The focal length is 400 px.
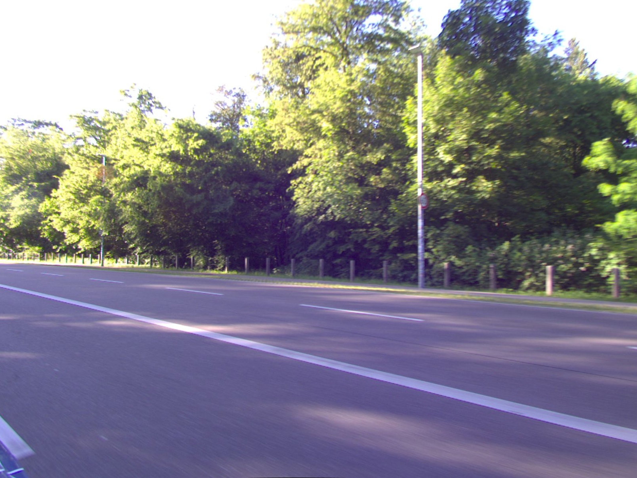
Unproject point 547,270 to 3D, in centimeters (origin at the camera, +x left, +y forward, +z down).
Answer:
(-744, 1334, 99)

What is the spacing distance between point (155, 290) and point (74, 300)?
2.35 meters

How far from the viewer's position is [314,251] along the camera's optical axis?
63.9 ft

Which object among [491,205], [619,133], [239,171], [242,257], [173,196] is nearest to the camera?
[491,205]

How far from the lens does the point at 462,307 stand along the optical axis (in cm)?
873

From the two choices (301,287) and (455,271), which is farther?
(455,271)

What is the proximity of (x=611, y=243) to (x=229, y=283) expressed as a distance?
39.9ft

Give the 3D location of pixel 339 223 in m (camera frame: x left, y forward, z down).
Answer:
(-1.02, 19.97, -0.77)

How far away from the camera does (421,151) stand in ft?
51.7

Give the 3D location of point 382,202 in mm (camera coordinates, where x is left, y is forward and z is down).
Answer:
(-2771, 17467, -1539)

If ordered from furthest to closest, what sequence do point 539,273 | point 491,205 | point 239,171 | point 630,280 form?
1. point 239,171
2. point 491,205
3. point 539,273
4. point 630,280

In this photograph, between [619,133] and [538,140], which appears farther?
[619,133]

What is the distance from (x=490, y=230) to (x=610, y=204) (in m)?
5.06

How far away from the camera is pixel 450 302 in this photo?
9.50 m

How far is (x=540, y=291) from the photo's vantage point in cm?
1285

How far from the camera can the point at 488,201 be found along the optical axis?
48.8 feet

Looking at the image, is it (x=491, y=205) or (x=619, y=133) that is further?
(x=619, y=133)

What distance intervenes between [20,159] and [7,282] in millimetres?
36071

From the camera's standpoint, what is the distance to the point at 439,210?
1533 cm

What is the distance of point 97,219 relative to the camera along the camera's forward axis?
91.1ft

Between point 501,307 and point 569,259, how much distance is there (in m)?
6.18

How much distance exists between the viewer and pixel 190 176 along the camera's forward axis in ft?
71.1

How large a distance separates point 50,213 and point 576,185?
141 feet
